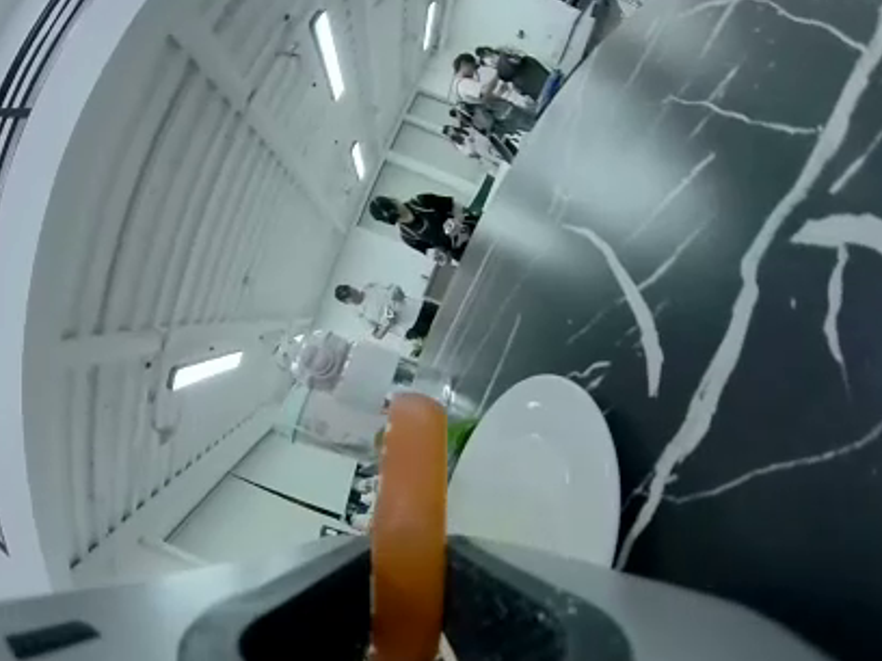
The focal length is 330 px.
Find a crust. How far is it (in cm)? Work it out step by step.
Location: (409, 519)
Opposite edges: (370, 536), (446, 536)
Apparent size = 446 - 370 = 76 px
Physical size ≈ 2.3 cm
Depth = focal length · physical size / apparent size = 330 · 2.3 / 76 = 10.0 cm
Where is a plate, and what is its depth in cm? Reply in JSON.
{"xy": [552, 467], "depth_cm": 14.1}
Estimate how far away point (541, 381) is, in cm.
16.4
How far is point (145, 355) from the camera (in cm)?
226.5
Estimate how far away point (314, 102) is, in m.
2.997
